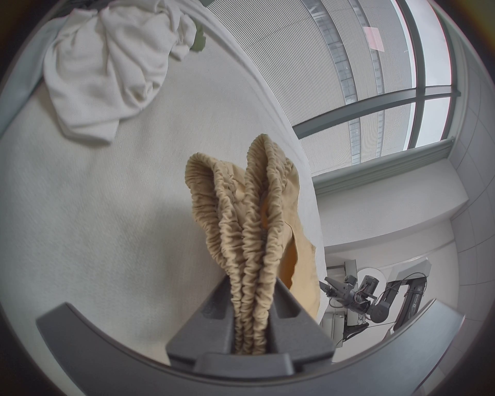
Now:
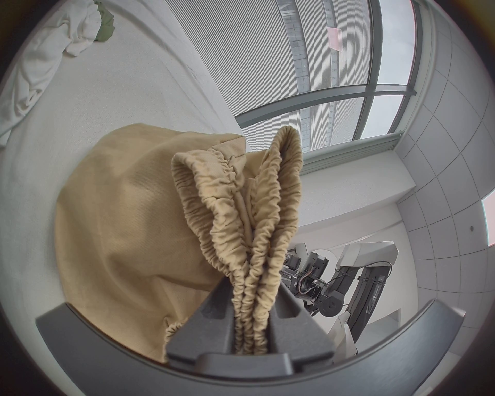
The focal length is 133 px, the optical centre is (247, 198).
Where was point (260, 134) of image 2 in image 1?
[315, 146]
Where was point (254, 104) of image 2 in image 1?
[307, 117]
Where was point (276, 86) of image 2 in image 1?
[327, 98]
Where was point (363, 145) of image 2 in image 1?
[416, 155]
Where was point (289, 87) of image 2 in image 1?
[340, 98]
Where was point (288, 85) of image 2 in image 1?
[339, 97]
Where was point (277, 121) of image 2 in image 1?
[330, 133]
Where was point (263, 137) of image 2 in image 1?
[318, 148]
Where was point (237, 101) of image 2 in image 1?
[290, 115]
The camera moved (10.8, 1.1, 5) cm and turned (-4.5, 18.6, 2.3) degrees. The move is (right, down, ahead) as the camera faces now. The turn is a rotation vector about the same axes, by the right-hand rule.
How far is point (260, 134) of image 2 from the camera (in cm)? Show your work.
In image 1: (315, 146)
Lens distortion: too large to triangulate
Depth ≈ 135.6 cm
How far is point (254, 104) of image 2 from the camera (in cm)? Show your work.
In image 1: (307, 117)
Lens distortion: too large to triangulate
Depth ≈ 111.1 cm
